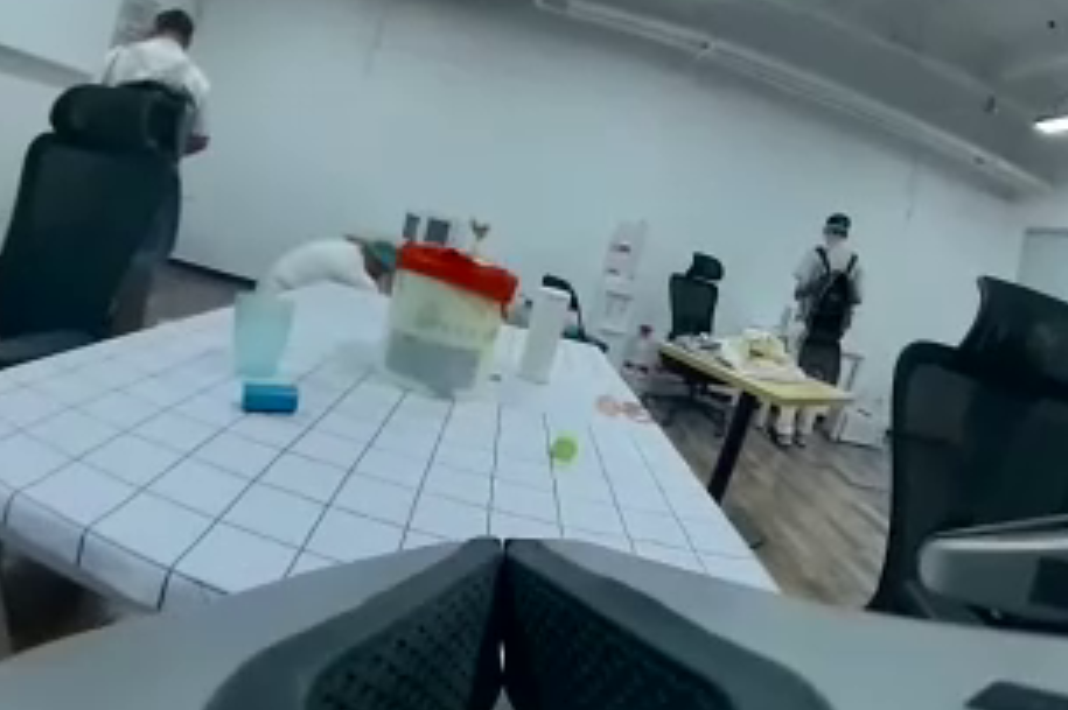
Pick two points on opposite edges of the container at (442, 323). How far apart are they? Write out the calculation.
Actual size ≈ 15.8 cm
Edges: (394, 304), (496, 339)
Size in the image = √((496 − 394)² + (339 − 304)²) = 108 px
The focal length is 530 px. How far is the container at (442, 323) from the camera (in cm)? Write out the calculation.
Depth = focal length × actual size / size in the image = 530 × 15.8 / 108 = 77.5 cm
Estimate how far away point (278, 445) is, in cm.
49.3
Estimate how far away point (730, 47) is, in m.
3.610
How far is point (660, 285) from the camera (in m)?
4.180
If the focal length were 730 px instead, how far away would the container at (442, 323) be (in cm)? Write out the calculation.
Depth = focal length × actual size / size in the image = 730 × 15.8 / 108 = 106.8 cm
